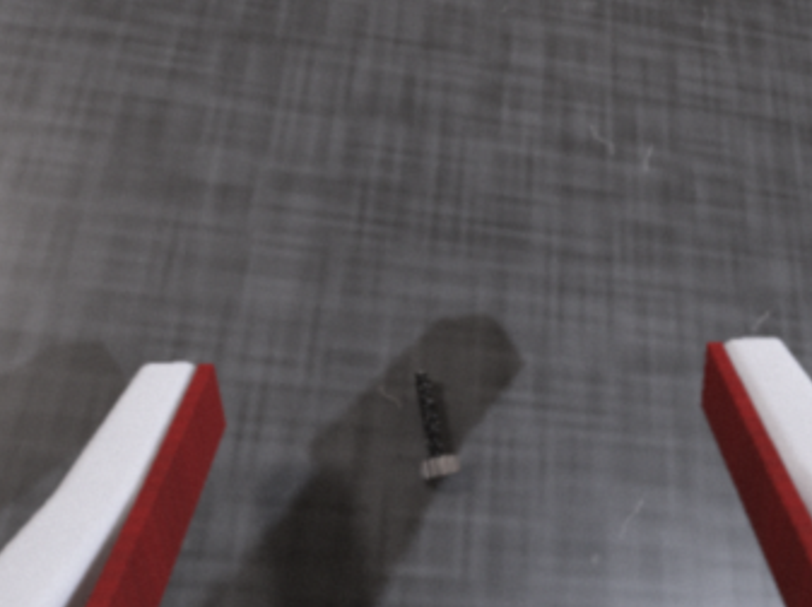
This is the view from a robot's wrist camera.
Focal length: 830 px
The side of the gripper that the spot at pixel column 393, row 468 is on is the left.
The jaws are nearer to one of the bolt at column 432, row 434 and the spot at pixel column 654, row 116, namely the bolt at column 432, row 434.
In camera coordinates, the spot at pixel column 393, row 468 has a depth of 138 mm.
